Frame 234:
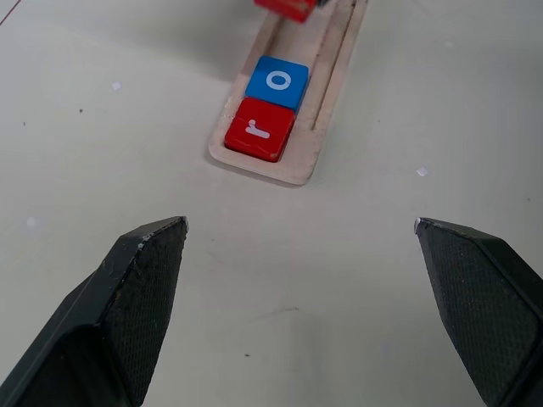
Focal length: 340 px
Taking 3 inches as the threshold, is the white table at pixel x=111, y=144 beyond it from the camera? Yes
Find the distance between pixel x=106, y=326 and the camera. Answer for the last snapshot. Approx. 2.3 inches
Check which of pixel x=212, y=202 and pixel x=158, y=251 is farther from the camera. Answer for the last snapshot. Pixel x=212, y=202
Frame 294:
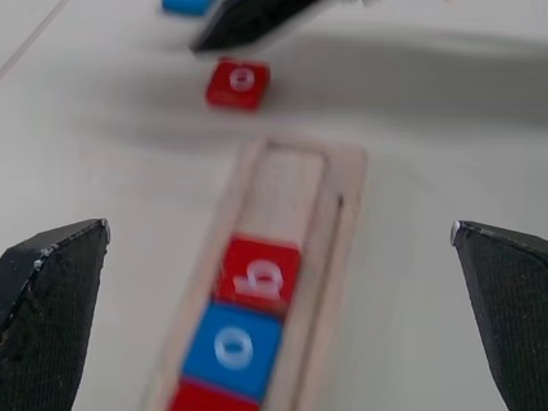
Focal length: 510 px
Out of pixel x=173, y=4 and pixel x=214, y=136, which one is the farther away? Pixel x=173, y=4
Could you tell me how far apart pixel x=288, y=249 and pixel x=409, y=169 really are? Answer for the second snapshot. Approx. 3.0 inches
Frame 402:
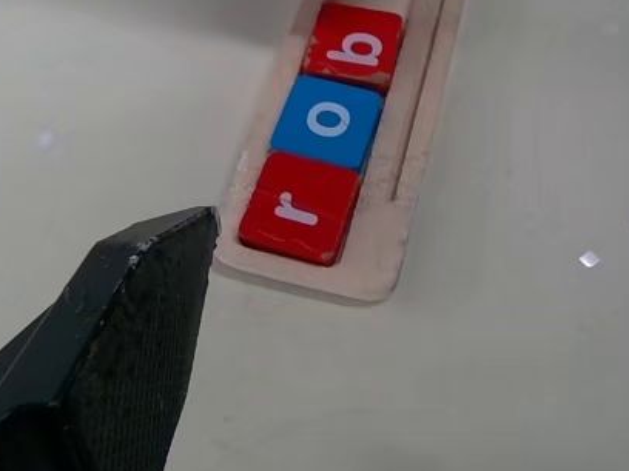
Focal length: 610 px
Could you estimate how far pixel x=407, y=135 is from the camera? Approx. 7.9 inches
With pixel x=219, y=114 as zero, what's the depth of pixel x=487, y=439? Approx. -1.8 inches
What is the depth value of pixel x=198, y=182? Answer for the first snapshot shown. Approx. 7.0 inches
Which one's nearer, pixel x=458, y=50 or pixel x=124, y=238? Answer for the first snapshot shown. Pixel x=124, y=238
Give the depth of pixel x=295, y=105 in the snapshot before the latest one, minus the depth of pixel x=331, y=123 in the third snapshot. 3.0 inches
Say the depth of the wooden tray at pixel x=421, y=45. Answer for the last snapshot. Approx. 8.4 inches
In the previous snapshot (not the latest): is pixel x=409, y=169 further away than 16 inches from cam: No
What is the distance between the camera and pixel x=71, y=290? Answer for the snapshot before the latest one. Approx. 3.1 inches
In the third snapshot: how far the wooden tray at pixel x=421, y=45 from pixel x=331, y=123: Approx. 1.9 inches
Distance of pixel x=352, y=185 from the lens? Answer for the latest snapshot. Approx. 7.5 inches
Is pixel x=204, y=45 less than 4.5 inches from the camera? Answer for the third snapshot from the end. No
